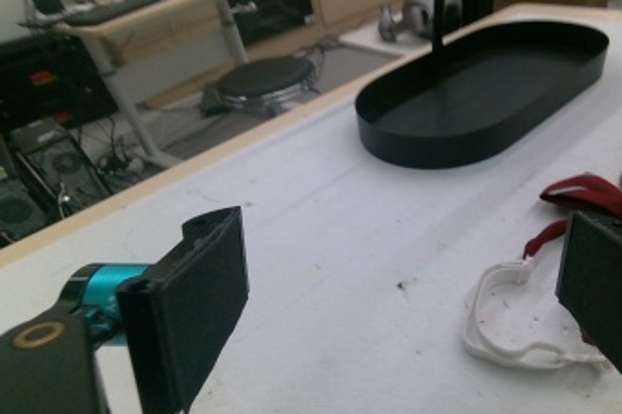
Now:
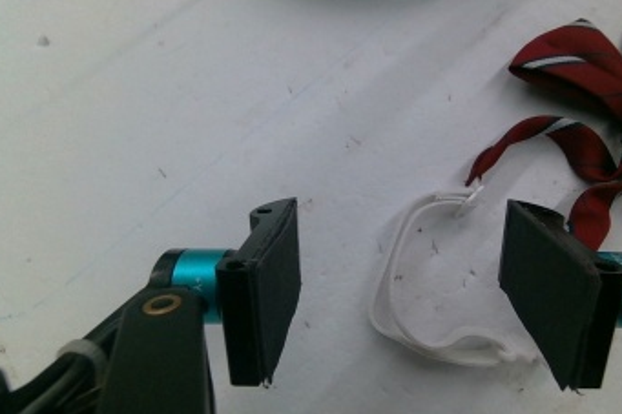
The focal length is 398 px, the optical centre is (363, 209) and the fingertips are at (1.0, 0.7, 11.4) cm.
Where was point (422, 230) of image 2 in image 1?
[494, 294]
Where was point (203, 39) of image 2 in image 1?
[342, 197]
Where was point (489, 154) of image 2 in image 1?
[534, 241]
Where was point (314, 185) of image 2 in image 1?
[417, 270]
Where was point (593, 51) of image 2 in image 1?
[597, 185]
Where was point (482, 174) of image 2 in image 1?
[532, 254]
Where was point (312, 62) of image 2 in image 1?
[411, 206]
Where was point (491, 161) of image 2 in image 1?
[537, 245]
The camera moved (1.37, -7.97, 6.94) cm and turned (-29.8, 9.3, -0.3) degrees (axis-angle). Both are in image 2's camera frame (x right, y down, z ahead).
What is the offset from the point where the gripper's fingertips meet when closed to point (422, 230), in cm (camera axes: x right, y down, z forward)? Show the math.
In image 1: (494, 294)
Lens distortion: small
With the camera's turn undone = (494, 294) rotated by (29.8, -9.3, 0.3) degrees = (427, 82)
Shift in y = 82 − 230 = -148 px
Pixels from centre = 82 − 209 = -127 px
Depth = (focal length × move down − pixels from centre × move ahead) / shift = (398 × (-7.97) − (-127) × 6.94) / (-148) = (-3172.06 − (-881.38)) / (-148) = -2290.68 / (-148) = 15.5 cm
Right of the camera = (x − centre x) × depth / focal length = (422 − 363) × 15.5 / 398 = 2.3 cm
Down from the camera = (y − centre y) × depth / focal length = (230 − 209) × 15.5 / 398 = 0.8 cm
From the fingertips = (right, down, depth) − fingertips = (2.3, 0.8, 15.5) − (1.0, 0.7, 11.4) = (1.3, 0.1, 4.1) cm
Would closing now pinch that exact spot? no
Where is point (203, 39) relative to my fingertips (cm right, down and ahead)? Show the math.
In image 1: (342, 197)
Lens distortion: small
With the camera's turn undone = (342, 197) rotated by (29.8, -9.3, 0.3) degrees = (266, -39)
Shift in y = -39 − 39 = -78 px
Pixels from centre = -39 − 209 = -248 px
Depth = (focal length × move down − pixels from centre × move ahead) / shift = (398 × (-7.97) − (-248) × 6.94) / (-78) = (-3172.06 − (-1721.12)) / (-78) = -1450.94 / (-78) = 18.6 cm
Right of the camera ≈ -7.6 cm
Down from the camera ≈ -8.1 cm
From the fingertips = (right, down, depth) − fingertips = (-7.6, -8.1, 18.6) − (1.0, 0.7, 11.4) = (-8.6, -8.8, 7.2) cm
Would closing now pinch that exact spot? no
